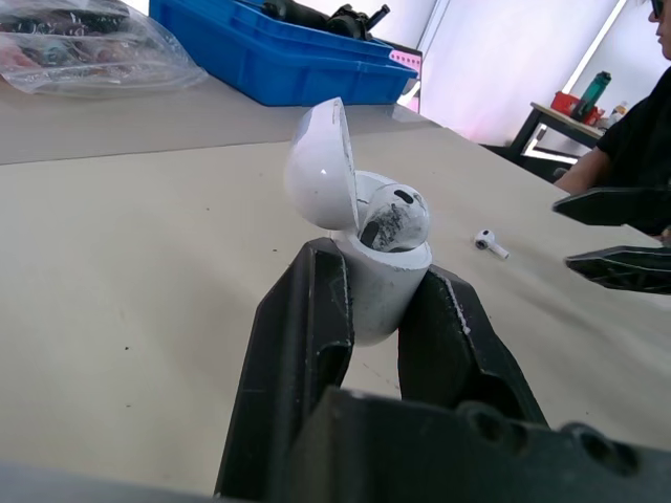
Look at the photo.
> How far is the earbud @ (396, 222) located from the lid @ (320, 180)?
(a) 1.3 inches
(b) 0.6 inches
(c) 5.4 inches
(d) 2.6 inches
b
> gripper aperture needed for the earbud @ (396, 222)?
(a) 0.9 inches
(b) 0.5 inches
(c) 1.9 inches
b
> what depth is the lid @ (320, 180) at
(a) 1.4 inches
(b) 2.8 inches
b
